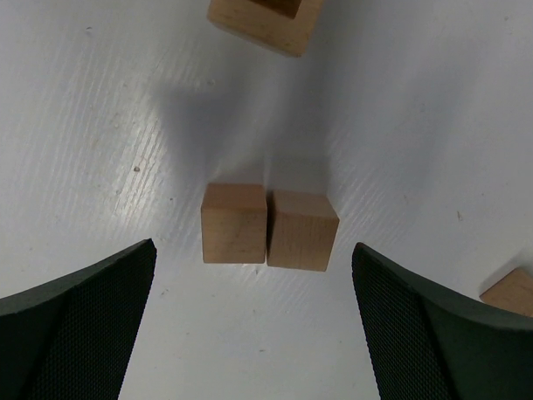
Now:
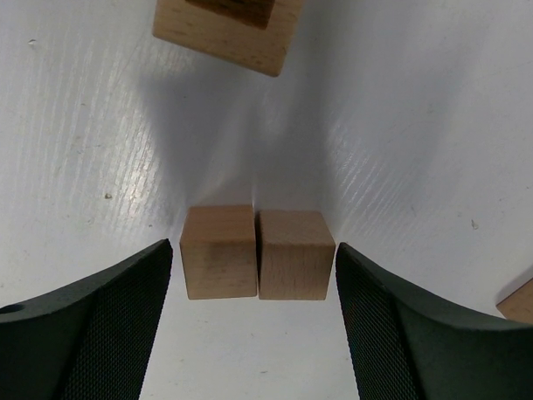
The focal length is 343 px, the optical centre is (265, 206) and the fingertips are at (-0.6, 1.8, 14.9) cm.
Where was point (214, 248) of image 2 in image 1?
[230, 214]
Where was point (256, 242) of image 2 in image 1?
[267, 212]
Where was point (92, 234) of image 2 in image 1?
[118, 204]
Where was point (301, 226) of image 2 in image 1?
[308, 203]
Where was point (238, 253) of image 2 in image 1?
[251, 221]
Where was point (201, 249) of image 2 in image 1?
[218, 214]
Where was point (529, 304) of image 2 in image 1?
[508, 293]
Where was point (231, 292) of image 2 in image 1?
[242, 257]
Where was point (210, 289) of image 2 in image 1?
[223, 253]
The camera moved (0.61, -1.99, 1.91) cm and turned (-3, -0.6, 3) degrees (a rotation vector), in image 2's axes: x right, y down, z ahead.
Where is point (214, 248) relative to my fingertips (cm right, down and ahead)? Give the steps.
Same point in image 1: (230, 214)
Lens distortion: small
Without the rotation = (230, 214) rotated by (3, 0.6, -3) degrees = (234, 198)
Shift in y = 198 − 248 = -50 px
Pixels from centre = 198 − 206 = -8 px
Depth = (focal length × move down − pixels from centre × move ahead) / shift = (343 × (-1.99) − (-8) × 1.91) / (-50) = (-682.57 − (-15.28)) / (-50) = -667.29 / (-50) = 13.3 cm
Right of the camera = (x − centre x) × depth / focal length = (214 − 265) × 13.3 / 343 = -2.0 cm
Down from the camera = (y − centre y) × depth / focal length = (248 − 206) × 13.3 / 343 = 1.6 cm
Offset = (right, down, depth) − fingertips = (-2.0, 1.6, 13.3) − (-0.6, 1.8, 14.9) = (-1.4, -0.2, -1.6) cm
Between the fingers? maybe
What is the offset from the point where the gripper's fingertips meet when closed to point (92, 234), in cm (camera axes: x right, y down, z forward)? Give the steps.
Same point in image 1: (118, 204)
Lens distortion: small
Without the rotation = (118, 204) rotated by (3, 0.6, -3) degrees = (122, 194)
Shift in y = 194 − 234 = -40 px
Pixels from centre = 194 − 206 = -12 px
Depth = (focal length × move down − pixels from centre × move ahead) / shift = (343 × (-1.99) − (-12) × 1.91) / (-40) = (-682.57 − (-22.92)) / (-40) = -659.65 / (-40) = 16.5 cm
Right of the camera = (x − centre x) × depth / focal length = (92 − 265) × 16.5 / 343 = -8.3 cm
Down from the camera = (y − centre y) × depth / focal length = (234 − 206) × 16.5 / 343 = 1.3 cm
Offset = (right, down, depth) − fingertips = (-8.3, 1.3, 16.5) − (-0.6, 1.8, 14.9) = (-7.7, -0.5, 1.6) cm
Between the fingers? no
